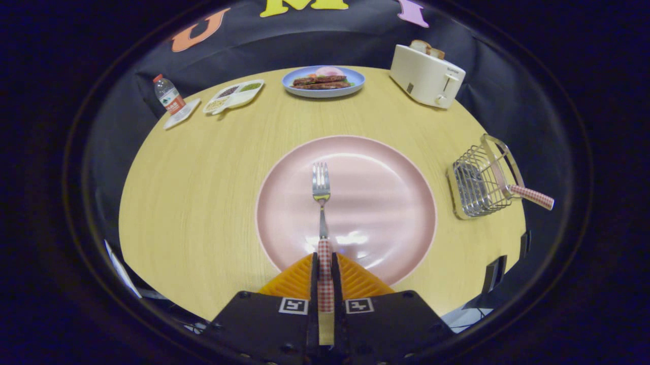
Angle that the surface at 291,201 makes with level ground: 6 deg
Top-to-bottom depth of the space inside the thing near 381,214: 0.8in
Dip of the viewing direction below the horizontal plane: 63 deg
